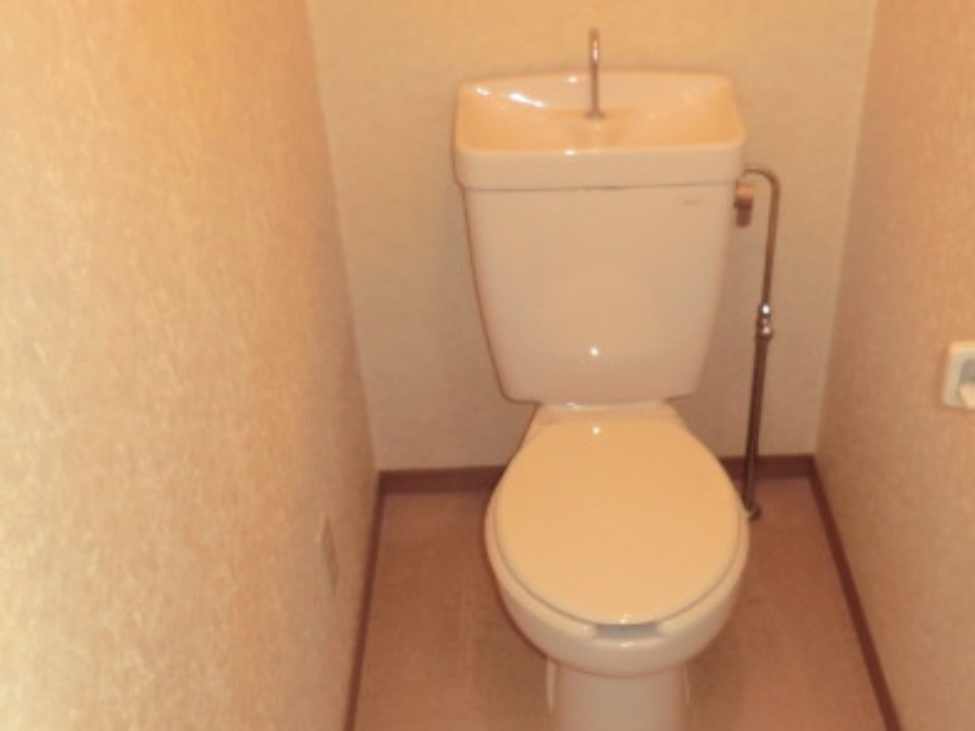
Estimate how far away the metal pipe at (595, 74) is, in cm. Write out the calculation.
Endpoints: (592, 27), (595, 119)
True span ≈ 12.8 cm
Apparent span = √((595 − 592)² + (119 − 27)²) = 92 px
Focal length ≈ 1100 px
Depth = focal length × true span ÷ apparent span = 1100 × 12.8 ÷ 92 = 153.0 cm
